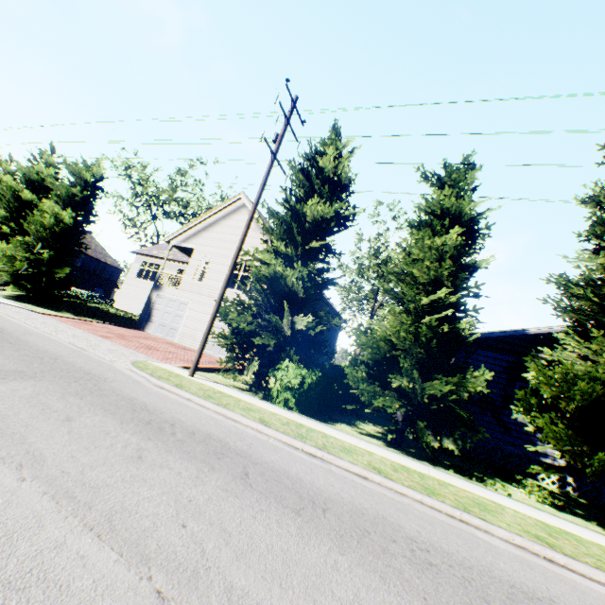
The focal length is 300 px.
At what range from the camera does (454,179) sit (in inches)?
431

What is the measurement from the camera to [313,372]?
10602 mm

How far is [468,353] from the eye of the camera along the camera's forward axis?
1303 cm

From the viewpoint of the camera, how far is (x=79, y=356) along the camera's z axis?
26.6 feet

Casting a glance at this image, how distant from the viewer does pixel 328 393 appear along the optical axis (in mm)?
12414

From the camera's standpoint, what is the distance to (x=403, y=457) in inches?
319

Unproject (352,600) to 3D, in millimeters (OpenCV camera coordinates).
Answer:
(378, 2274, 2307)

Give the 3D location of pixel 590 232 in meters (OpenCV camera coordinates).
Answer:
(9.28, -2.27, 9.75)

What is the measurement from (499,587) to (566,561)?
86.3 inches

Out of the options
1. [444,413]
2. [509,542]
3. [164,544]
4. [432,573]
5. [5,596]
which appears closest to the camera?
[5,596]

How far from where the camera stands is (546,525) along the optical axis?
5844 mm

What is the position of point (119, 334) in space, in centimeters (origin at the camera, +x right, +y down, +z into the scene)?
(-1019, 176, 1684)

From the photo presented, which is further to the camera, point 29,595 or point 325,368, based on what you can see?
point 325,368

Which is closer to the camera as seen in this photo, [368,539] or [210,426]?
[368,539]

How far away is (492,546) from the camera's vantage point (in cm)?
426

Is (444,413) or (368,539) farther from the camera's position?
(444,413)

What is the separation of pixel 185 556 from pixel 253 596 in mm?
566

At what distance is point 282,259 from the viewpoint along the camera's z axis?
12320 mm

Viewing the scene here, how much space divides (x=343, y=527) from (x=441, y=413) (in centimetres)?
767

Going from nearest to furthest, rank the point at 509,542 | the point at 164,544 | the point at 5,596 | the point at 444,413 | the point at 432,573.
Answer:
the point at 5,596, the point at 164,544, the point at 432,573, the point at 509,542, the point at 444,413

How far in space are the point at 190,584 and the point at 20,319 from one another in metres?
13.5

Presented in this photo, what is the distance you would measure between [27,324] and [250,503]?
1195 cm

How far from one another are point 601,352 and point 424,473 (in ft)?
20.2
